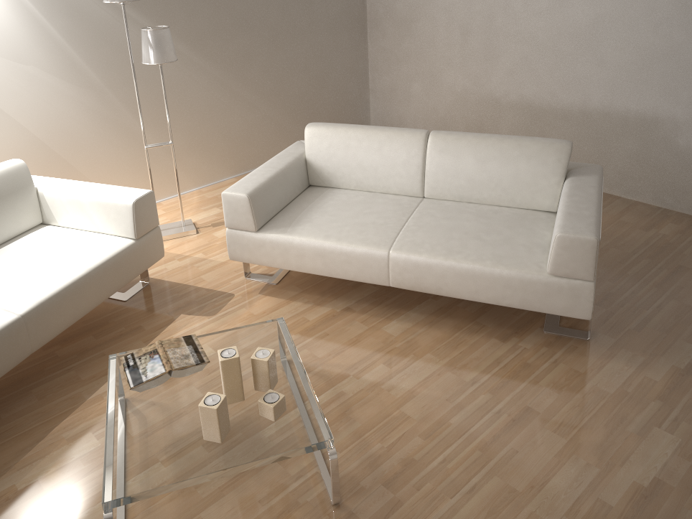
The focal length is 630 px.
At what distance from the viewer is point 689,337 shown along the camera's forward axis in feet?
9.48

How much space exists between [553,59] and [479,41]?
62 cm

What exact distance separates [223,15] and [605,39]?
2.64 meters

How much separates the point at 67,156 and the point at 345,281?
2.01 metres

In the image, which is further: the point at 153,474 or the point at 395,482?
the point at 395,482

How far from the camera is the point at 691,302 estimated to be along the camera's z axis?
3.13 m

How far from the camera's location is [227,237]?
10.7 feet

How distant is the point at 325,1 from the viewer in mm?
4942

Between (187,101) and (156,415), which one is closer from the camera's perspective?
(156,415)

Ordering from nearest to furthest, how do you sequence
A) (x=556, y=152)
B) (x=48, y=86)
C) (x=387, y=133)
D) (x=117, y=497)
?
(x=117, y=497), (x=556, y=152), (x=387, y=133), (x=48, y=86)

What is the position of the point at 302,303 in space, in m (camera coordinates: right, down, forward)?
(-0.22, 0.22, 3.28)

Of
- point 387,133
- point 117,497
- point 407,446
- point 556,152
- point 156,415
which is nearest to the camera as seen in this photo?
point 117,497

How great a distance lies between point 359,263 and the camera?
3.00m

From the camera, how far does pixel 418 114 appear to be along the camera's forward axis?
530 centimetres

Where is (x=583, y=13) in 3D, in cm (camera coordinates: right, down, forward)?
(156, -159, 392)

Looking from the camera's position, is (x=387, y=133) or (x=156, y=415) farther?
(x=387, y=133)

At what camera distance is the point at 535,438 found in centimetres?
242

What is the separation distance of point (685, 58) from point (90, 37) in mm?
3643

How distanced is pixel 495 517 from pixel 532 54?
323 cm

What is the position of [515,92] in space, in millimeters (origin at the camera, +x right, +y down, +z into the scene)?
(1258, -1223, 4527)

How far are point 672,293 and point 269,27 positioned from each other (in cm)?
329

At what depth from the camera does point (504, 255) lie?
281 centimetres

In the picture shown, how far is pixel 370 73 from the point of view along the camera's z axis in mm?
5540
